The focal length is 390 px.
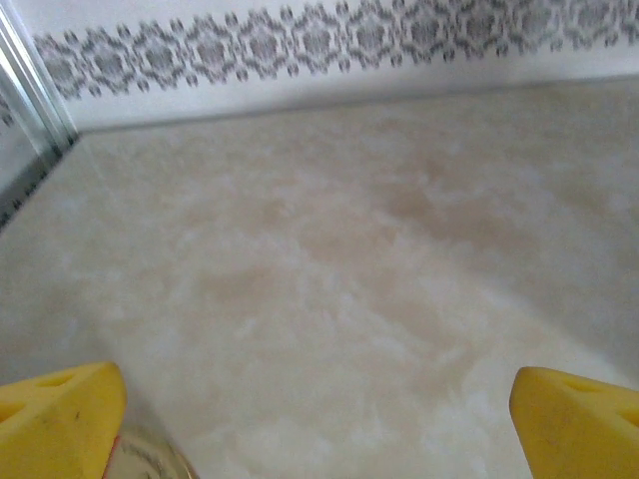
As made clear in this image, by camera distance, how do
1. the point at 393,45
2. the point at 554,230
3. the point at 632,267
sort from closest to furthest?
the point at 632,267
the point at 554,230
the point at 393,45

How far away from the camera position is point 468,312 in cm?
23.3

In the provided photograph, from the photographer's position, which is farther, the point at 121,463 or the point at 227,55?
the point at 227,55

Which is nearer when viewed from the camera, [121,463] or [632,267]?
[121,463]

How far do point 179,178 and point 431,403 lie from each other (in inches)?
11.85

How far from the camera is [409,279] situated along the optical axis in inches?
10.07

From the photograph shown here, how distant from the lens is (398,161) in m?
0.364

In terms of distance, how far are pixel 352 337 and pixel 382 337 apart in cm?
1.7

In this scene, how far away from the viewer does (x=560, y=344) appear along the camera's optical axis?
21.1 cm

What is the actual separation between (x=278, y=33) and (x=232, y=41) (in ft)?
0.171

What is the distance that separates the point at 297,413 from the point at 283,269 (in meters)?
0.102

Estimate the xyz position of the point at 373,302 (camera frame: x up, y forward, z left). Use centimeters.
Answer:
(-3.7, 24.4, -3.8)

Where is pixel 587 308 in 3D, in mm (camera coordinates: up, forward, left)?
(-39, 226, -160)

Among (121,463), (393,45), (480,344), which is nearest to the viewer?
(121,463)

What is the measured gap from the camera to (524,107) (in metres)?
0.422

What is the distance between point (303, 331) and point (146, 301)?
0.365 ft

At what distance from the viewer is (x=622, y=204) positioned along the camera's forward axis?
291 millimetres

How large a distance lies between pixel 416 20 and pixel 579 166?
0.228 meters

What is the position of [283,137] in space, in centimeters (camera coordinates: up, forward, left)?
(11.3, 42.1, 3.2)

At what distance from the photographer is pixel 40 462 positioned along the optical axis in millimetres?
67

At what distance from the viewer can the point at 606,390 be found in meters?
0.075

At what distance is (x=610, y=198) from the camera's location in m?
0.297

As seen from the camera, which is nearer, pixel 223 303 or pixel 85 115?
pixel 223 303
